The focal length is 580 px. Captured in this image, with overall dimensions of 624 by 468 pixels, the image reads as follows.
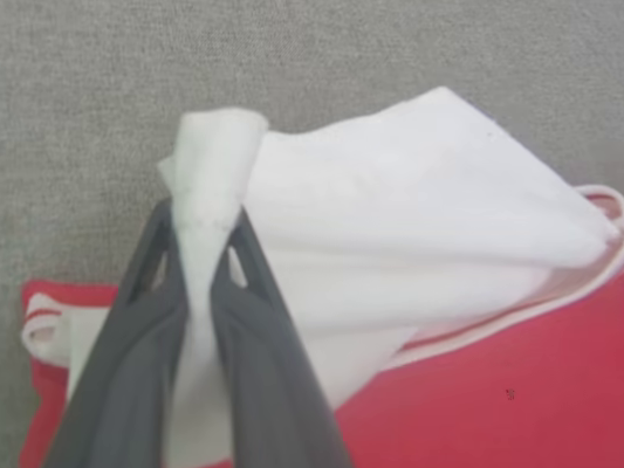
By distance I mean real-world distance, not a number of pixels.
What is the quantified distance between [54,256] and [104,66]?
7.0cm

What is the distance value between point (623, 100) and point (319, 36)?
173mm

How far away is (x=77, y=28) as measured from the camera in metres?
0.19

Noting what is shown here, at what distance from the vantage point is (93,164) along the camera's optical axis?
0.570ft

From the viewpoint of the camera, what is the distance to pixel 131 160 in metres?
0.18

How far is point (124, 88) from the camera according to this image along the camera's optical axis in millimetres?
187

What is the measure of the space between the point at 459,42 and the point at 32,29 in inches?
7.36

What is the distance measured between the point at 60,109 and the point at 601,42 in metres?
0.28

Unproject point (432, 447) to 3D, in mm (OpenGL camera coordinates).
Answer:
(37, -67, -195)

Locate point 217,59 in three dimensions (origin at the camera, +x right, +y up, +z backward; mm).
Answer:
(-35, 65, -207)

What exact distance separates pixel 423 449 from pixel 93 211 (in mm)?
127

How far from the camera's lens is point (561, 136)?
10.90 inches

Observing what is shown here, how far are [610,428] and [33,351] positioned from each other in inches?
7.96

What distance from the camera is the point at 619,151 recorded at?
0.29 m

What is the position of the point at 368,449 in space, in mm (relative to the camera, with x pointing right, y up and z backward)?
(16, -64, -184)

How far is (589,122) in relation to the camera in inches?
11.39

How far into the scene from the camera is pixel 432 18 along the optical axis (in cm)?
26.7

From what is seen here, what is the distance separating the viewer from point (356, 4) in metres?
0.25
